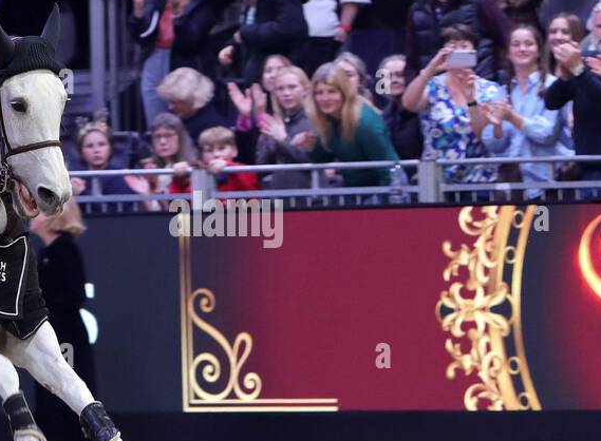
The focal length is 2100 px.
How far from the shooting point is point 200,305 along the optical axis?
42.9 feet

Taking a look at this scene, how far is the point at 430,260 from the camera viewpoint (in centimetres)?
1263

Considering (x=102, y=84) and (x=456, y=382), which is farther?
(x=102, y=84)

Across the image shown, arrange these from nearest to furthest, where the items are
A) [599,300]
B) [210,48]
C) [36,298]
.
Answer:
[36,298]
[599,300]
[210,48]

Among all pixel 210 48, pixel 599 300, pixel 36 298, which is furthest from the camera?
pixel 210 48

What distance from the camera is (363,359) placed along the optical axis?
41.6ft

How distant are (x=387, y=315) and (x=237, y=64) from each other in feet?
8.23

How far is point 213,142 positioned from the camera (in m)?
13.1

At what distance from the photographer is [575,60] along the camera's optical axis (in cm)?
1248

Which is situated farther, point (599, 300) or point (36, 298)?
point (599, 300)

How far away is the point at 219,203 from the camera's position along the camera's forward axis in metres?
12.9

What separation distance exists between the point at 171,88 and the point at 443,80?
6.57 ft

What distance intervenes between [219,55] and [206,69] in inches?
6.1

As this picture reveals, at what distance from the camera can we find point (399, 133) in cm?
1334

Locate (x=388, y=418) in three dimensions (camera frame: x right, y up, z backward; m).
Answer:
(0.53, -1.19, -12.67)

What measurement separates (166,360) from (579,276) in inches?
104

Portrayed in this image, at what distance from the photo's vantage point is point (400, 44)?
584 inches

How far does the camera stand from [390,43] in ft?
48.6

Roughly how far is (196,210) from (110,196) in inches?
25.6

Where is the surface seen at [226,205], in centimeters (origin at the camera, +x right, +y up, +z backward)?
(-45, 9, -1294)

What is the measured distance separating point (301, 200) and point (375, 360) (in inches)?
45.5

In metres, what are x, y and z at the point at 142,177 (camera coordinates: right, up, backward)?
(-1.01, 0.27, -13.44)
